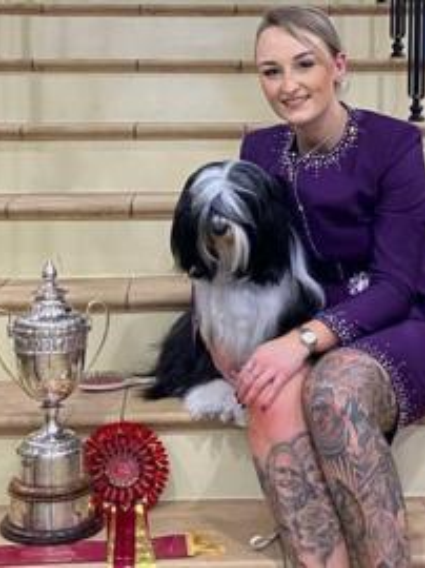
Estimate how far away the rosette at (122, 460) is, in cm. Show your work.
Endpoints: (124, 421), (124, 509)
True size ≈ 16.5 cm
Apparent size = 509 - 421 = 88 px
Focal length ≈ 1230 px
Distance = focal length × true size / apparent size = 1230 × 16.5 / 88 = 230.6 cm
